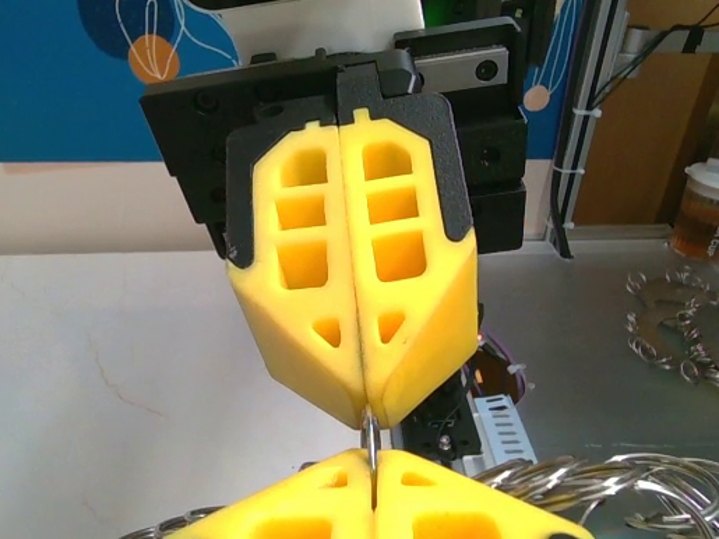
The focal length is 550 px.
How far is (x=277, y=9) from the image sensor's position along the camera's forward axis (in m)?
0.139

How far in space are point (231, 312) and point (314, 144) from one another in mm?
583

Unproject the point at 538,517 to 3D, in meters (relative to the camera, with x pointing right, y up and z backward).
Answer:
(0.023, -0.031, -0.068)

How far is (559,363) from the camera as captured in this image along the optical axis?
60.9cm

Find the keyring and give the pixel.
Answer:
[369,439]

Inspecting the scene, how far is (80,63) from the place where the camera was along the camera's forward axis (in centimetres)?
68.5

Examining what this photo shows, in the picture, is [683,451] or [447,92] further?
[683,451]

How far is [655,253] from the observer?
0.814m

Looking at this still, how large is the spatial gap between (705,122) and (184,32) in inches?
36.55

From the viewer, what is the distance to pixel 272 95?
0.456 feet

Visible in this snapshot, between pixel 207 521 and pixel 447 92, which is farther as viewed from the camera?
pixel 447 92

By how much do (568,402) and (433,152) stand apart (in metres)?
0.512

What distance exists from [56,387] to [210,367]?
155 millimetres

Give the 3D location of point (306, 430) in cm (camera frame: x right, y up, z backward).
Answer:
(-5.1, -15.4, -52.3)

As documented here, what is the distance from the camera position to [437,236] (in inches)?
4.19

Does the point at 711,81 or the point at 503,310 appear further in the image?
the point at 711,81

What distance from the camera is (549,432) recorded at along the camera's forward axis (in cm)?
52.6

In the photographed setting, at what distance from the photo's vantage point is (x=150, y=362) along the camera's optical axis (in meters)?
0.602
